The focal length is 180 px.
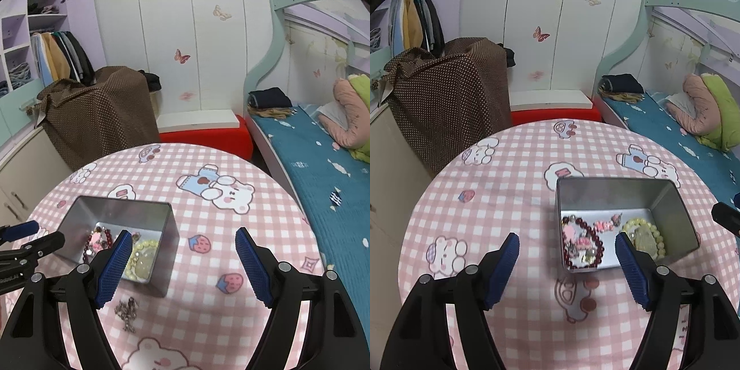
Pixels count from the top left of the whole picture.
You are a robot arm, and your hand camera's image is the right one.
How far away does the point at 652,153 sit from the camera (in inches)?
12.92

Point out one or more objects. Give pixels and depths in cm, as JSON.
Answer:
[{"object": "open rectangular silver tin", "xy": [614, 194], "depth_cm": 20.1}]

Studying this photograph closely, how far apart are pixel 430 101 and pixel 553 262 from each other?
778mm

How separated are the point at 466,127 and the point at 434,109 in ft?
0.624

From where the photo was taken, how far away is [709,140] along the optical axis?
0.941 metres

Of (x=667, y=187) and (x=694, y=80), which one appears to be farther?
(x=694, y=80)

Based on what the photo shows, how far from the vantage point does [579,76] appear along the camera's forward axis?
4.243 ft

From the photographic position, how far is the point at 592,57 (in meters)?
1.152

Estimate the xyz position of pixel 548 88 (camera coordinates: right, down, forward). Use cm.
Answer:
(-7.0, -82.5, 134.1)

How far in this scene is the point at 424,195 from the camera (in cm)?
23.1

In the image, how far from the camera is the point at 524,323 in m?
0.137

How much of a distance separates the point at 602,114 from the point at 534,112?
1.805 ft

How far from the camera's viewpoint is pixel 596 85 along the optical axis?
4.325 ft

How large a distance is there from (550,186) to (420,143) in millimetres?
860

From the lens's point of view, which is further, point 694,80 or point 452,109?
point 694,80

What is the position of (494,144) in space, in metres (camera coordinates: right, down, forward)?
(-0.115, -0.077, 0.315)

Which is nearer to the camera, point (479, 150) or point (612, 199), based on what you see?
point (612, 199)

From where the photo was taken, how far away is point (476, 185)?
0.824ft
